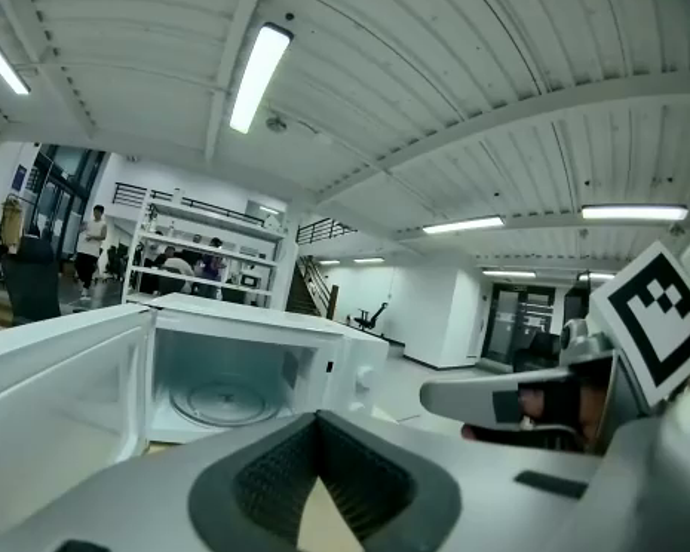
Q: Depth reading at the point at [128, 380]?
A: 0.2 m
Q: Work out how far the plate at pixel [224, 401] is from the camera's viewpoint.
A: 0.4 m
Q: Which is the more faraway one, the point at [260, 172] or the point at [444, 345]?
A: The point at [444, 345]
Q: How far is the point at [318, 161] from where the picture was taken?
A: 2.9 m
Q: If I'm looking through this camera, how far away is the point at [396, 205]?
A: 3.8 m
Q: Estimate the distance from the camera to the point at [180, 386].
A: 0.4 m
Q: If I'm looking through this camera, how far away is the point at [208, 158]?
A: 2.6 m
